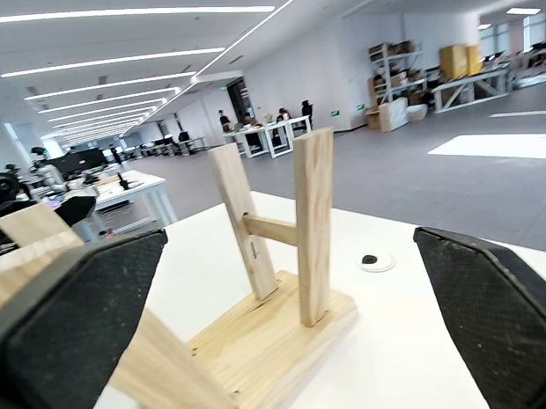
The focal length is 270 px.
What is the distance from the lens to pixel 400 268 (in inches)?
15.28

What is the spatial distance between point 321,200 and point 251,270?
0.159 m

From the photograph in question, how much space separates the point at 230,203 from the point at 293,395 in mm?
210

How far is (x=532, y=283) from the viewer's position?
2.07 inches

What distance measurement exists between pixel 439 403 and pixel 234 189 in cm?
28.0

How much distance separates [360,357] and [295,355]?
0.228 feet

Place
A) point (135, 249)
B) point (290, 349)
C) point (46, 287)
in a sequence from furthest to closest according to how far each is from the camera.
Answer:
1. point (290, 349)
2. point (135, 249)
3. point (46, 287)

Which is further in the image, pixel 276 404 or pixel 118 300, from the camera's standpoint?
pixel 276 404

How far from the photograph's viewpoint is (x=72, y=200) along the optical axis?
31.3 cm

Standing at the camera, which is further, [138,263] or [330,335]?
[330,335]

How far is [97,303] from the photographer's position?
0.065 m

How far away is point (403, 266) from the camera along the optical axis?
39.0cm

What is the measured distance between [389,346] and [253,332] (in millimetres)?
154

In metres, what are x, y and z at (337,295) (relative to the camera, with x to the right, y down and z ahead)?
(0.082, 0.115, 0.330)

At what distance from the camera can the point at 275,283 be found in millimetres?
372

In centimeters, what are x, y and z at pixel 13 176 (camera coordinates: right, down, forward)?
(-28.2, -3.0, 30.5)

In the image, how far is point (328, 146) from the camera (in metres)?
0.221

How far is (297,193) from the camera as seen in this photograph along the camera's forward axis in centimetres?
22.4

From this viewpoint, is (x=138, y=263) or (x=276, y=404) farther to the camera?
(x=276, y=404)

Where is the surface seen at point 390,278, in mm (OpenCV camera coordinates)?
(170, 107, 374)

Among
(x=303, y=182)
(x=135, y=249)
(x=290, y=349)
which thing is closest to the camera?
(x=135, y=249)

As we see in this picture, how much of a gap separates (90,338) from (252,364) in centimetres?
25.3

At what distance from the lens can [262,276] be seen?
1.166 ft
